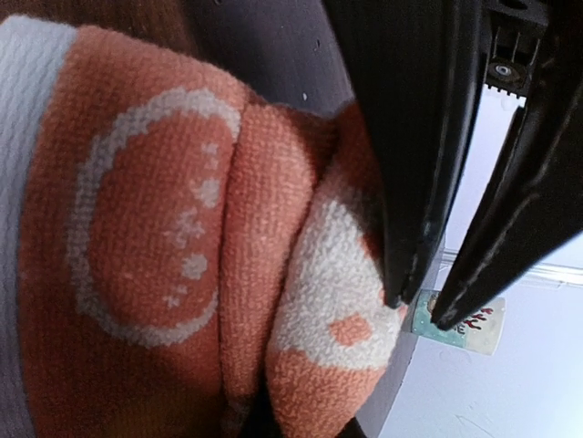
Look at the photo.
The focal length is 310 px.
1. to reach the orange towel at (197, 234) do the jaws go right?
no
